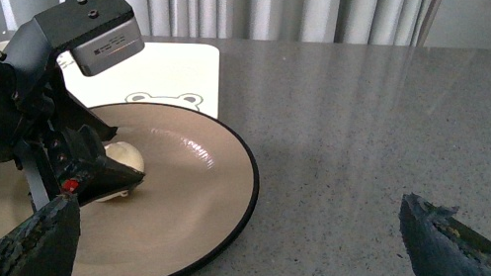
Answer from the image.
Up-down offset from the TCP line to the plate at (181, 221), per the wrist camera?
down by 148 millimetres
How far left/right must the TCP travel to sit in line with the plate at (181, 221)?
left by 23 millimetres
